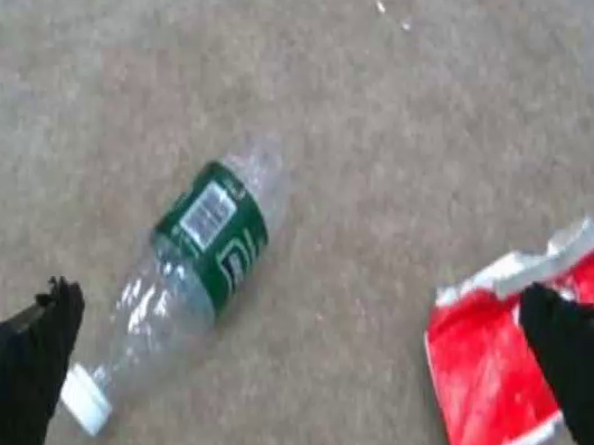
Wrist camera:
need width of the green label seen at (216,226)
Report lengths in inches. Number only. 2.0
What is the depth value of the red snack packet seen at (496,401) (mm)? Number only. 323
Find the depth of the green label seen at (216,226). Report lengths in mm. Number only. 331
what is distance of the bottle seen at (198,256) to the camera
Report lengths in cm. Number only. 32.5
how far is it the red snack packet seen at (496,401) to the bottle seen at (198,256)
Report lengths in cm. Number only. 18.8
